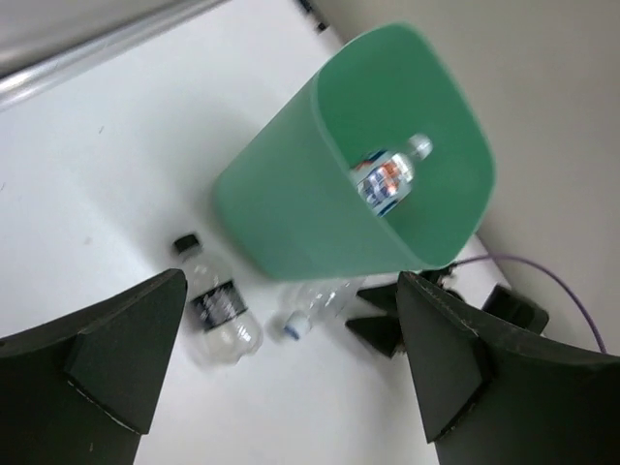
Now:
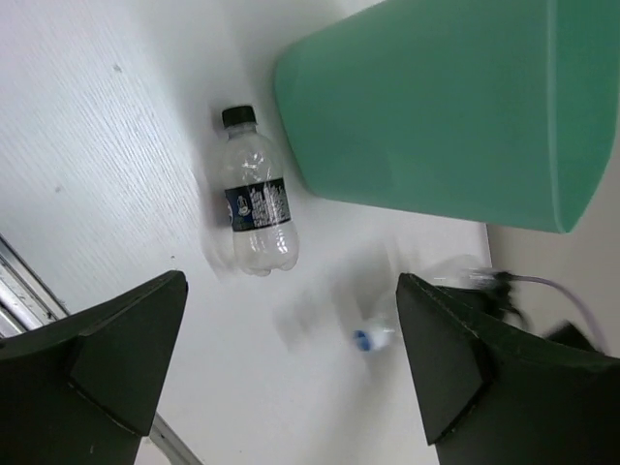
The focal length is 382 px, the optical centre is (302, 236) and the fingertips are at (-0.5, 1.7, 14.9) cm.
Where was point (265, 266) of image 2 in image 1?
[235, 355]
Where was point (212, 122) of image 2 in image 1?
[169, 252]
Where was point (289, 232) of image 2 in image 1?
[248, 321]
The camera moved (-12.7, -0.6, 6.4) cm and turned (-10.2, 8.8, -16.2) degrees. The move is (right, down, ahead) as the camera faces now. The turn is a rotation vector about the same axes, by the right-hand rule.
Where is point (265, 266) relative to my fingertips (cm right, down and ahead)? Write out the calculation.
Same point in image 1: (235, 355)
Lens distortion: small
With the camera's turn undone = (235, 355) rotated by (10.2, -8.8, 16.2) degrees = (155, 256)
Shift in x = 155 - 265 = -110 px
Pixels from centre = 155 - 302 = -147 px
Depth = (focal length * move right - pixels from centre * move ahead) / shift = (382 * (-12.7) - (-147) * 6.4) / (-110) = (-4851.4 - (-940.8)) / (-110) = -3910.6 / (-110) = 35.6 cm
Right of the camera = (x - centre x) * depth / focal length = (265 - 302) * 35.6 / 382 = -3.4 cm
Down from the camera = (y - centre y) * depth / focal length = (266 - 236) * 35.6 / 382 = 2.8 cm
From the fingertips = (right, down, depth) - fingertips = (-3.4, 2.8, 35.6) - (-0.5, 1.7, 14.9) = (-2.9, 1.1, 20.7) cm
Would the fingertips close on that exact spot? no
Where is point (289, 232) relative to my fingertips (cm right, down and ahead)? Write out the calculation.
Same point in image 1: (248, 321)
Lens distortion: small
With the camera's turn undone = (248, 321) rotated by (10.2, -8.8, 16.2) degrees = (176, 227)
Shift in x = 176 - 289 = -113 px
Pixels from centre = 176 - 302 = -126 px
Depth = (focal length * move right - pixels from centre * move ahead) / shift = (382 * (-12.7) - (-126) * 6.4) / (-113) = (-4851.4 - (-806.4)) / (-113) = -4045 / (-113) = 35.8 cm
Right of the camera = (x - centre x) * depth / focal length = (289 - 302) * 35.8 / 382 = -1.2 cm
Down from the camera = (y - centre y) * depth / focal length = (232 - 236) * 35.8 / 382 = -0.4 cm
From the fingertips = (right, down, depth) - fingertips = (-1.2, -0.4, 35.8) - (-0.5, 1.7, 14.9) = (-0.7, -2.1, 20.9) cm
Would the fingertips close on that exact spot? no
